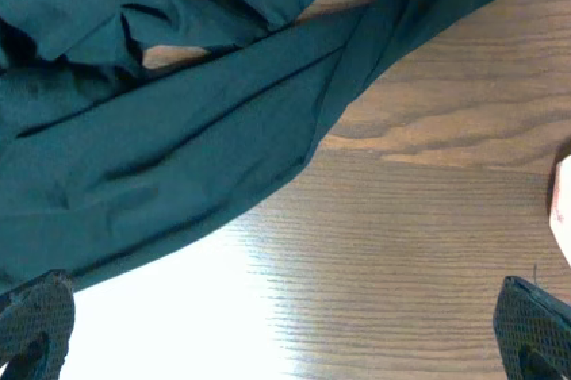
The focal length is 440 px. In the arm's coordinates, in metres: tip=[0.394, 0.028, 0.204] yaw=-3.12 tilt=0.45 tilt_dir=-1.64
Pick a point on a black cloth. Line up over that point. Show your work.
Black cloth: pixel (52, 157)
Where the gripper would land: (272, 203)
Offset right in the image ≈ -0.152 m
Offset up in the image ≈ 0.032 m
Image right, in the arm's axes = (cos(yaw), sin(yaw)) = (cos(-3.12), sin(-3.12)) = (-1.000, -0.022)
Image up, in the arm's axes = (-sin(yaw), cos(yaw)) = (0.022, -1.000)
Move = offset right × image right + offset up × image up = -0.152 × (-1.000, -0.022) + 0.032 × (0.022, -1.000) = (0.153, -0.029) m
New position = tip + move = (0.394, 0.028) + (0.153, -0.029) = (0.547, -0.001) m
Length of the move = √(0.153² + (-0.029)²) = 0.156 m
Lined up already (within 0.02 m)? 0.156 ≥ 0.02, so no
